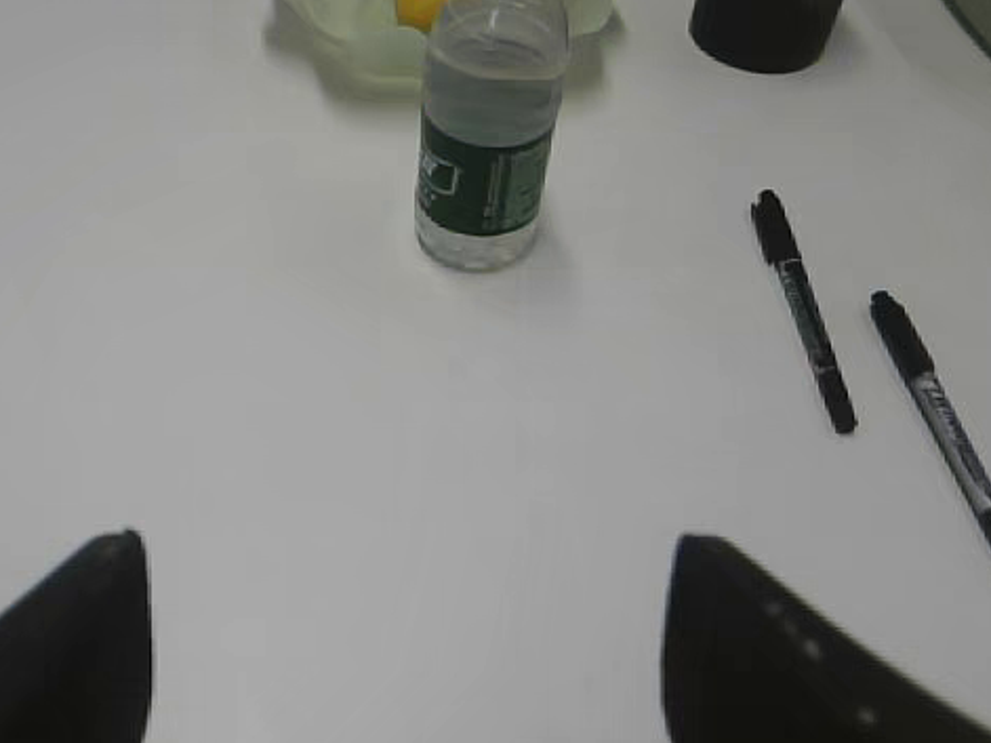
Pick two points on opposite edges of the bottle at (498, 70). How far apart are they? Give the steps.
Physical size ≈ 5.4 cm
Edge pixels: (427, 58), (560, 82)
Apparent size = √((560 − 427)² + (82 − 58)²) = 135 px
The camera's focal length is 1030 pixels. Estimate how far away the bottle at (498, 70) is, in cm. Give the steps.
Distance = focal length × physical size / apparent size = 1030 × 5.4 / 135 = 41.2 cm
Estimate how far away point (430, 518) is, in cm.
40.3
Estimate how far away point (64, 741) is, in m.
0.09
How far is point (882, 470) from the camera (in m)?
0.42
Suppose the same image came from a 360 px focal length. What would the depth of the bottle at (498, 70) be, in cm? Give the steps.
Distance = focal length × physical size / apparent size = 360 × 5.4 / 135 = 14.4 cm
